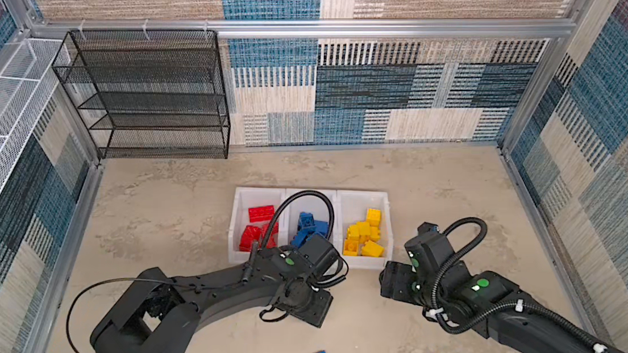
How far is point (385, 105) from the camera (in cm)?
117.2
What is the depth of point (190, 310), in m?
0.485
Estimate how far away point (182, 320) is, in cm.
47.2
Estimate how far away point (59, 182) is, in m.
1.093
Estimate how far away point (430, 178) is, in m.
1.154
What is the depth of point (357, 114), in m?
1.191
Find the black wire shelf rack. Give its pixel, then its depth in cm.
(140, 94), 111.8 cm
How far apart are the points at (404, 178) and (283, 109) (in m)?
0.377
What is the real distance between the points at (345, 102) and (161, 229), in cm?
58.1
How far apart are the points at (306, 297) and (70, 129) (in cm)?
80.8
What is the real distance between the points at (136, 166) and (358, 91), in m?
0.642
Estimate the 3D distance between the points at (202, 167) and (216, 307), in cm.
70.0
